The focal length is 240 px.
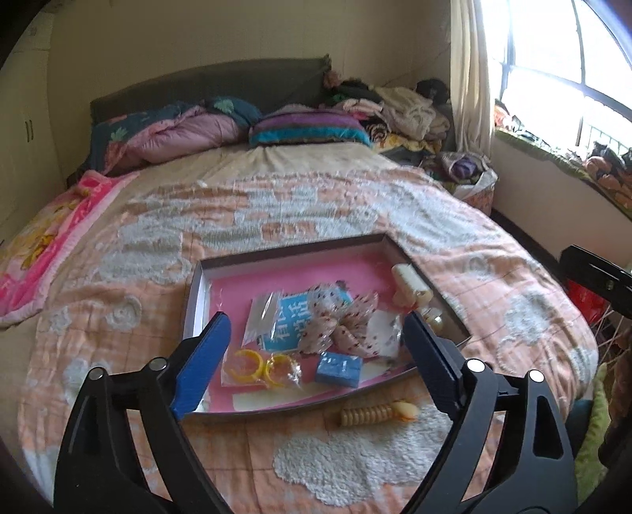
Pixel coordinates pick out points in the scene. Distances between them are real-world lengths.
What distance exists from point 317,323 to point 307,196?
0.405 metres

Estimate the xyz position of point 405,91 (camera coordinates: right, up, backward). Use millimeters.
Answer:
(729, 1290, -1555)

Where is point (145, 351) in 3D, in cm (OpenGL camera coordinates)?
(-21.2, -12.5, -23.1)

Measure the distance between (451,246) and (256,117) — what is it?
1.181 metres

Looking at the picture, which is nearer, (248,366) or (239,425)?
(239,425)

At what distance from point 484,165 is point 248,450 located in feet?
5.947

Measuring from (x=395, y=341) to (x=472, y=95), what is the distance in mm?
1907

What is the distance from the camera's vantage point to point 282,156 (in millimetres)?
925

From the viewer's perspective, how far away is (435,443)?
6.37 inches

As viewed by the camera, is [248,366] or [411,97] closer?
[248,366]

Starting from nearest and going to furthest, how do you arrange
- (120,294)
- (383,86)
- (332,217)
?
(120,294), (332,217), (383,86)

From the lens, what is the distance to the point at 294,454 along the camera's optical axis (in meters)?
0.162

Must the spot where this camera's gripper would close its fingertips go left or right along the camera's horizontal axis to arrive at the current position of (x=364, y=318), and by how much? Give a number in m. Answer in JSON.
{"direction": "right", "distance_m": 0.055}

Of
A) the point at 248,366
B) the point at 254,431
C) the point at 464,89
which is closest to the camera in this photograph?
the point at 254,431

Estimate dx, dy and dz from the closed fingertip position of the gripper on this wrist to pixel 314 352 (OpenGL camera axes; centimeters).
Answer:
(-0.1, -6.7, -10.3)

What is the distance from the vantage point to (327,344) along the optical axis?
238 millimetres

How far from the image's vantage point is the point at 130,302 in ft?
0.935

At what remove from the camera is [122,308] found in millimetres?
275

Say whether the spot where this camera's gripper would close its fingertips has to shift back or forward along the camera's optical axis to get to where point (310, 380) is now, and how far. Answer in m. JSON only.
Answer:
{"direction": "forward", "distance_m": 0.091}

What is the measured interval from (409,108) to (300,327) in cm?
173.3

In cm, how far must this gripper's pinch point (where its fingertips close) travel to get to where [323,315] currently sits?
13.9

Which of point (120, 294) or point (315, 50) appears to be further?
point (315, 50)

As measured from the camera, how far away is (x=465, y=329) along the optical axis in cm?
22.8

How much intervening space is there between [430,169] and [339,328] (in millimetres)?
1528

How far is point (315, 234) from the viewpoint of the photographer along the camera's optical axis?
45.4 centimetres

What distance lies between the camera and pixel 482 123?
1284mm

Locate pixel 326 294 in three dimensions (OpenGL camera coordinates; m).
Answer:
(0.013, -0.049, -0.276)
